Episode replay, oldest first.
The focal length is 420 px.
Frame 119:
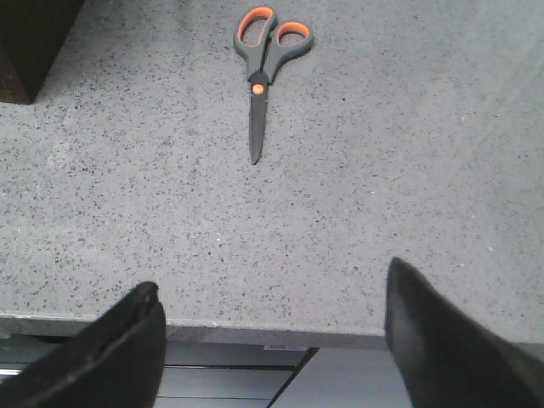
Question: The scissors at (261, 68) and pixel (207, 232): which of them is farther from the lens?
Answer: scissors at (261, 68)

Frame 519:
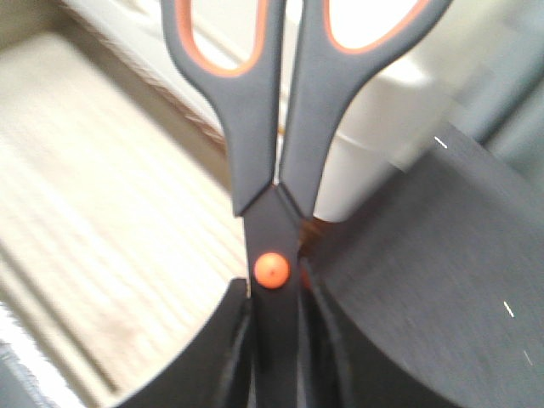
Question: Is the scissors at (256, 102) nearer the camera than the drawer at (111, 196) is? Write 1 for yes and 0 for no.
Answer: 1

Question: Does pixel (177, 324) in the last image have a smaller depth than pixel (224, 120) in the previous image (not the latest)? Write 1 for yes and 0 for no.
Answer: 1

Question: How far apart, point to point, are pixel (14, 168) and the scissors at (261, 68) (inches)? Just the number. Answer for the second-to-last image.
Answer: 9

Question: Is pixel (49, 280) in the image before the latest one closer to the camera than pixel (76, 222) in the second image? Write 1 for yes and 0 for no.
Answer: 1

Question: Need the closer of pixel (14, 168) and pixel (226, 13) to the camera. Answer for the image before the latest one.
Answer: pixel (14, 168)

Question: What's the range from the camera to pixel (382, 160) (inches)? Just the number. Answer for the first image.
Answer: 14

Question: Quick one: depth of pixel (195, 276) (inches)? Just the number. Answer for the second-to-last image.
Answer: 11

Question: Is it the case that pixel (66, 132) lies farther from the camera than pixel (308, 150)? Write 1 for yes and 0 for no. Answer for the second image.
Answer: 1

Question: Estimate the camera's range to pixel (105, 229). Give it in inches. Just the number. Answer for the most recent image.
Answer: 12

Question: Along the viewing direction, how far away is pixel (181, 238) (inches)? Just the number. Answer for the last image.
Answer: 13

